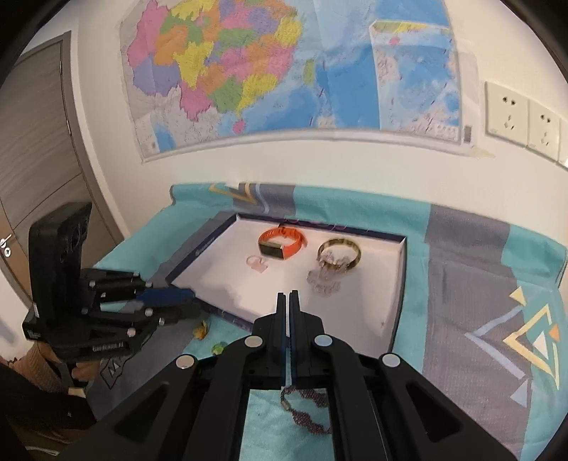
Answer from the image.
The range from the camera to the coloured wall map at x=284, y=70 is 0.285 m.
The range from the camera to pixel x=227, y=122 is 0.404 m.
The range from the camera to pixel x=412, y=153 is 0.278 m.
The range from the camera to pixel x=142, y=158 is 0.648 m.
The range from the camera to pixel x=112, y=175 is 0.906 m.
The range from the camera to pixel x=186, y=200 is 0.588 m.
